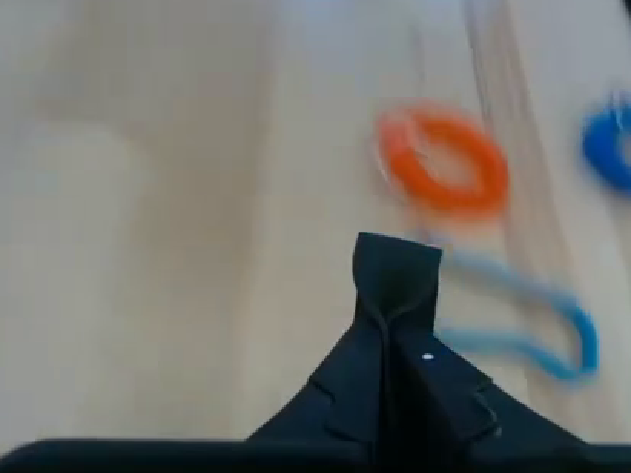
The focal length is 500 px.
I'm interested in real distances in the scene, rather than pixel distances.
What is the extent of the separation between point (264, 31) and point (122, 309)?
15.2 cm

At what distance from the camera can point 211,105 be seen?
0.220 m

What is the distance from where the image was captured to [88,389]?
0.509 ft

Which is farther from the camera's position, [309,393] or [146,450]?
[309,393]

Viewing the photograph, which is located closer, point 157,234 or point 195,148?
point 157,234

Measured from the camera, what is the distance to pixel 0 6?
0.247m

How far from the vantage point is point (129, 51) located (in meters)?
0.235

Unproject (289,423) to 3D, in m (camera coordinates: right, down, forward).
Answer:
(-0.003, 0.023, 0.061)

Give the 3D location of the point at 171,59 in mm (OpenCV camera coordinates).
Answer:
(-66, -81, 234)

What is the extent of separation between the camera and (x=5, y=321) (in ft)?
0.543

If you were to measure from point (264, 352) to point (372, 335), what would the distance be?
0.076 meters

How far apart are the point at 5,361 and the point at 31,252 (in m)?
0.040

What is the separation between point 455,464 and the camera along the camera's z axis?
61 millimetres

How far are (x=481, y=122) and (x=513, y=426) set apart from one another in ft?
0.608

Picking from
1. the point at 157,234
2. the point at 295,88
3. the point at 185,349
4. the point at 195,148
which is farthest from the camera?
the point at 295,88

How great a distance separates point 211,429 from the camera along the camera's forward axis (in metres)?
0.150

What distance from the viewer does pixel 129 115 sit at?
0.703ft

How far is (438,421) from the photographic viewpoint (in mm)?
66

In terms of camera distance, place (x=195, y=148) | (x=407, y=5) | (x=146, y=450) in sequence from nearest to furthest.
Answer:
(x=146, y=450), (x=195, y=148), (x=407, y=5)

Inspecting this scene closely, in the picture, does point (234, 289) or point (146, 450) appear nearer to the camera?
point (146, 450)

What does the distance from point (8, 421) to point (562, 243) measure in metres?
0.200

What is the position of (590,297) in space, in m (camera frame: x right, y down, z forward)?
(0.102, 0.022, 0.179)

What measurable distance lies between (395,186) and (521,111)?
0.078 metres
